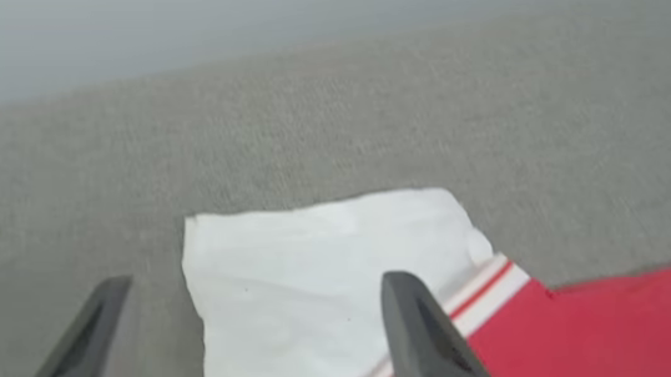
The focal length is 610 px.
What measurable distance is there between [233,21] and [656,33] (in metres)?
0.315

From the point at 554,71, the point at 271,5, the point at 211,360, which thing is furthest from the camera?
the point at 271,5

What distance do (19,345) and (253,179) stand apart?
0.140m

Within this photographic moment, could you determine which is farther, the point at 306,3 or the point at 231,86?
the point at 306,3

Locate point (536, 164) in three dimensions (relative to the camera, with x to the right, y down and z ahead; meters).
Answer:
(0.109, -0.013, 0.347)

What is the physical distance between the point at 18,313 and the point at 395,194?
0.646ft

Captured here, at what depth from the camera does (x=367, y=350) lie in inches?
10.82

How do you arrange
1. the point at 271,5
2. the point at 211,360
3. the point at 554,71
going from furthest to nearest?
the point at 271,5, the point at 554,71, the point at 211,360

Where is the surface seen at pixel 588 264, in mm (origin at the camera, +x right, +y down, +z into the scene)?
(126, 38, 321)

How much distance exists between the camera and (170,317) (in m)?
0.284

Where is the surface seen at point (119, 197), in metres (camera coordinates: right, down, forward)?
(-0.113, 0.005, 0.311)

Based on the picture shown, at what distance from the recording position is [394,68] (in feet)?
1.222

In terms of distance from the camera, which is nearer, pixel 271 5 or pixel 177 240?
pixel 177 240

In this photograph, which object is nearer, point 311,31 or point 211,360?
point 211,360

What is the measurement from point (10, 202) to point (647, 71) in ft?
1.244

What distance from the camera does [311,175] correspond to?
32.8cm

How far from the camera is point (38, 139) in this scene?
325mm

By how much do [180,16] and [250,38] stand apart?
0.068 meters

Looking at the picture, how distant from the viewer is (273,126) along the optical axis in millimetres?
343

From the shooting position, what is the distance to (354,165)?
33.4 centimetres

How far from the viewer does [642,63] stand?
397 mm

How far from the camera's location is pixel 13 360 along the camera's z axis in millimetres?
268

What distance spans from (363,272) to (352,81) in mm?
126
